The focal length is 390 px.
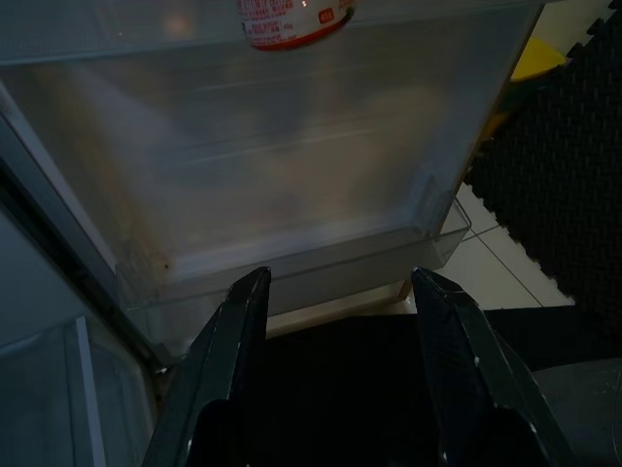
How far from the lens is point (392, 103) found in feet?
1.398

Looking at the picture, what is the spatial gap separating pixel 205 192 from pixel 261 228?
99mm

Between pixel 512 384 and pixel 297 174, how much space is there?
0.406 m

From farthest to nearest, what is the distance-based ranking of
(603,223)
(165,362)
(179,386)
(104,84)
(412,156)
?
(603,223) > (165,362) > (412,156) > (104,84) > (179,386)

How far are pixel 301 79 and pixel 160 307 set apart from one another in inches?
11.38

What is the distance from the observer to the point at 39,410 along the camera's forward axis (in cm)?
45.3

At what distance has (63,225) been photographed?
0.376m

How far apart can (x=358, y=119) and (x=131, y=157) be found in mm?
237

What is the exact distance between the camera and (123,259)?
423 mm

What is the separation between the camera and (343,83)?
15.20 inches

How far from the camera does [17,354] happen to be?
0.485 m

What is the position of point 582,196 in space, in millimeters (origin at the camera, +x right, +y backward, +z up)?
(621, -872, 89)

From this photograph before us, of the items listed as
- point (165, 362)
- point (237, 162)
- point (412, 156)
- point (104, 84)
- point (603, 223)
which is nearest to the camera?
point (104, 84)

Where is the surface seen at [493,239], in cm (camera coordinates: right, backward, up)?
(46.4, -97.5, -1.2)

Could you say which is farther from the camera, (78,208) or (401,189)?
(401,189)

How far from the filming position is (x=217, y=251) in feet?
1.705

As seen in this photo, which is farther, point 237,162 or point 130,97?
point 237,162

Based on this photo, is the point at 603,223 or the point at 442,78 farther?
the point at 603,223

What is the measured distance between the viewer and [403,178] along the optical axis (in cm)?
52.3

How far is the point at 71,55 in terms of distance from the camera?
0.204m

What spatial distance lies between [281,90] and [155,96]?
0.113 m

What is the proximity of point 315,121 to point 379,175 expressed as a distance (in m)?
0.133

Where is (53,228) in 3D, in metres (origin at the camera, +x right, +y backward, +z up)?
(-0.254, -0.384, 0.007)
